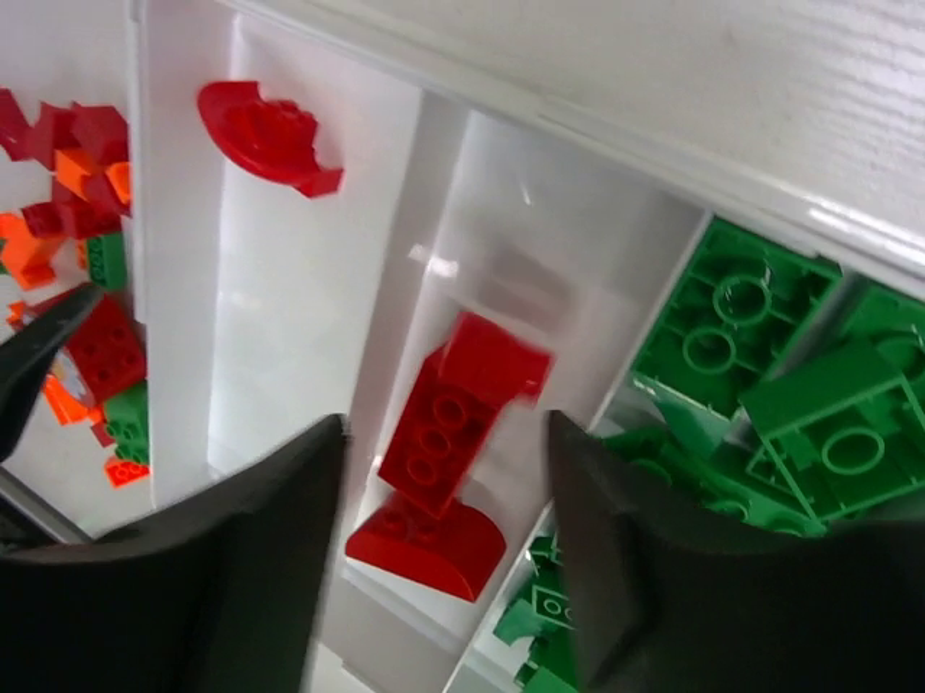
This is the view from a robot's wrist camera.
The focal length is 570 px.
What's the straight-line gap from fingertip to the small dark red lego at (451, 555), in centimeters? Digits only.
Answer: 9.5
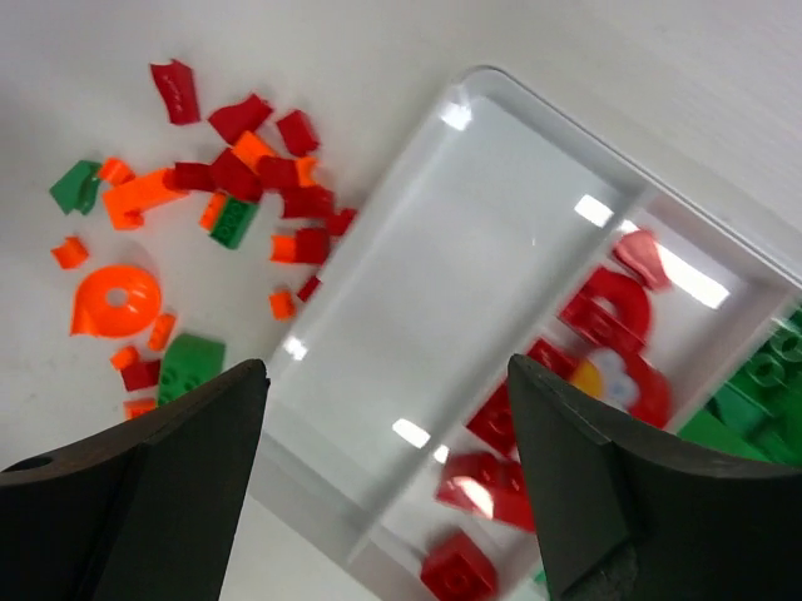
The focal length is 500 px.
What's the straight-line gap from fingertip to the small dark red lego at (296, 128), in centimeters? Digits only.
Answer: 18.1
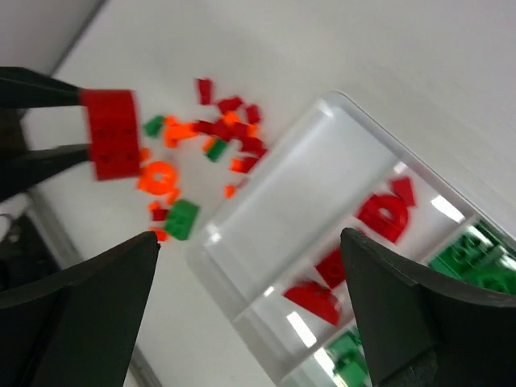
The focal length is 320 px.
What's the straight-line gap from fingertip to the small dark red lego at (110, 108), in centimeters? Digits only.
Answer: 12.8
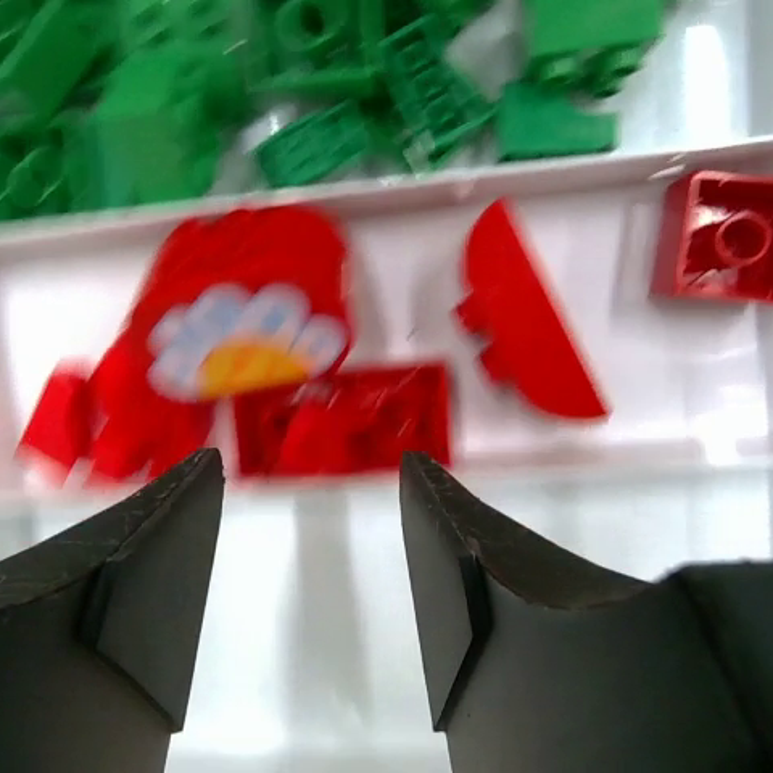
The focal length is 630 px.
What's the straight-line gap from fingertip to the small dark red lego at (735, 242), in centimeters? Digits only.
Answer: 12.8
